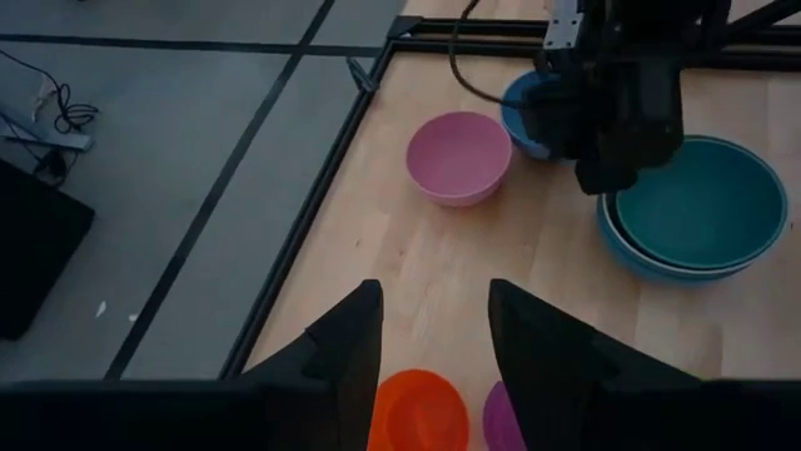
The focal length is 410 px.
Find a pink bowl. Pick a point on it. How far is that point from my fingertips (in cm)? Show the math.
Where the fingertips would meet: pixel (441, 300), depth ≈ 11.0 cm
Pink bowl: pixel (459, 145), depth ≈ 61.9 cm
Forward = object depth - fingertip depth = 61.9 - 11.0 = 50.9 cm
Right of the fingertips ≈ 7.6 cm
Down from the fingertips ≈ -14.6 cm
Straight-line distance = √(forward² + right² + down²) = √(50.9² + 7.6² + (-14.6)²) = 53.5 cm
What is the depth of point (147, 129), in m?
1.988
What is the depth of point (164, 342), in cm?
139.9
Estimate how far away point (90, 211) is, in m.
1.739
